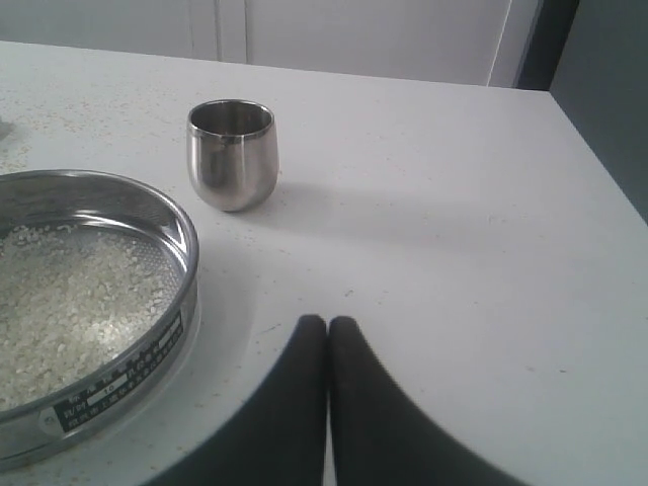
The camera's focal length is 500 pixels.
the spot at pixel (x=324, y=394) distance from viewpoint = 3.4 in
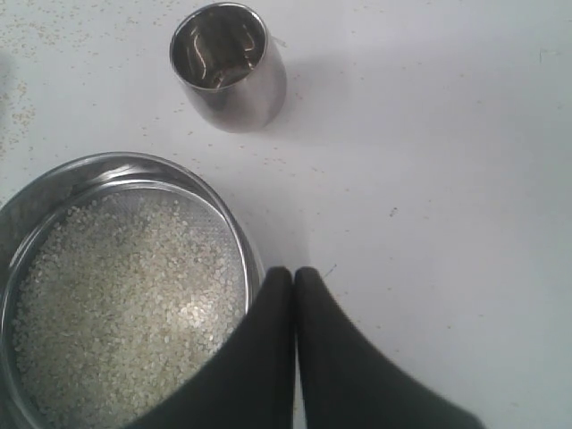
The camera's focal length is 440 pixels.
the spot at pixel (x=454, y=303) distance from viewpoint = 11.1 in
